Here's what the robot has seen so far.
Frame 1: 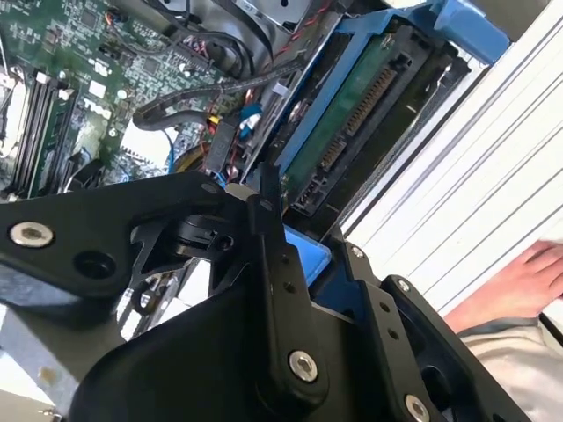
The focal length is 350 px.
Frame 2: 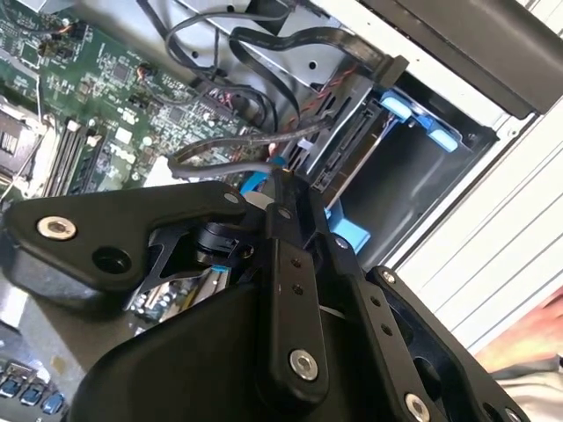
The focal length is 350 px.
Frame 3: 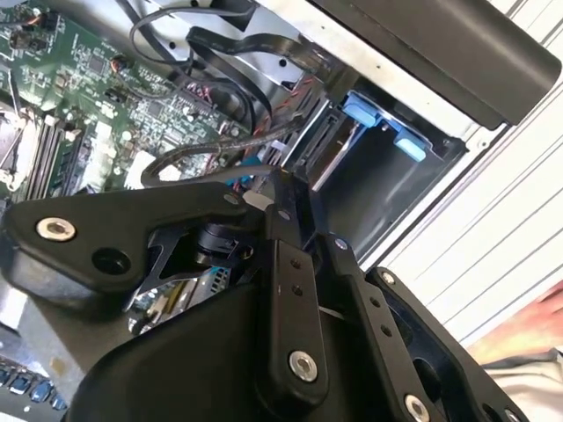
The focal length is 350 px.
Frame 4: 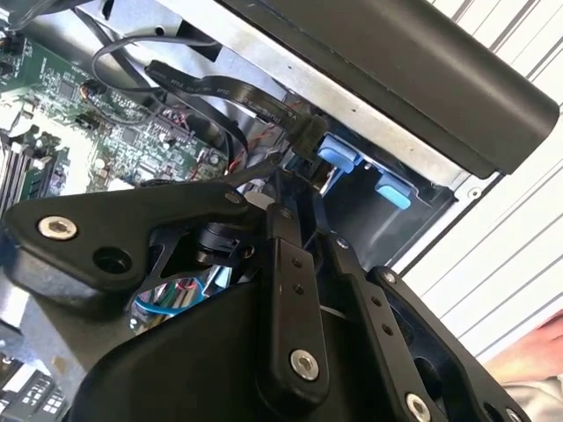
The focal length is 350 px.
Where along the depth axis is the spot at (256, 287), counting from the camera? 9.0 cm
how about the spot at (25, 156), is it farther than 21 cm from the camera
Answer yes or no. yes
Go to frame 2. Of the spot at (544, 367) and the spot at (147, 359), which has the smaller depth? the spot at (147, 359)
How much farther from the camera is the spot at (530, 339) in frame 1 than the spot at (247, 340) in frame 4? 68.1 cm
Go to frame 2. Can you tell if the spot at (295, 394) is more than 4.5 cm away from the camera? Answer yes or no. yes
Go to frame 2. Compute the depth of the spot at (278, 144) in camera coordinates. 27.9 cm
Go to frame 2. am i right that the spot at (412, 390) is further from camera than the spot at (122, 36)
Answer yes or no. no
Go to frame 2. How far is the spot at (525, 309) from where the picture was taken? 41.6 cm
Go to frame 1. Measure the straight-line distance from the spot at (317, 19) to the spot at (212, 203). 16.9 cm
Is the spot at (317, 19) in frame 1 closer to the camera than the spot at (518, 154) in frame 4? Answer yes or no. no
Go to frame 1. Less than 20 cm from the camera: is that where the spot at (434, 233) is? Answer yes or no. no
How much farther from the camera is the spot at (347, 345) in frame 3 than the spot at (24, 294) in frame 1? 2.4 cm
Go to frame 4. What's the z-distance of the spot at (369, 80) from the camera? 12.5 cm
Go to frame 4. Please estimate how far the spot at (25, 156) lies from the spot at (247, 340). 31.8 cm
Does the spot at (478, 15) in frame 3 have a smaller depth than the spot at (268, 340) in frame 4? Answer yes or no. no
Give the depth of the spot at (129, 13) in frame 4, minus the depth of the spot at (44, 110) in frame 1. -13.4 cm
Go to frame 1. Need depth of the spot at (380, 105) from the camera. 13.3 cm
